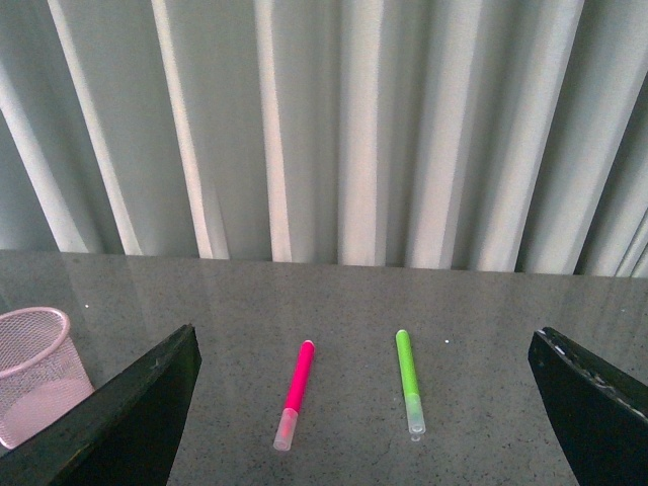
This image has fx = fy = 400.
the green marker seen at x=408, y=374 left or right of hand: right
the pink pen seen at x=302, y=369 in-plane fingertip correction: left: 0.033 m and down: 0.262 m
forward reach from the gripper tips to the pink pen seen at x=302, y=369: 0.236 m
the green marker seen at x=408, y=374 along-axis offset from fingertips: 0.229 m
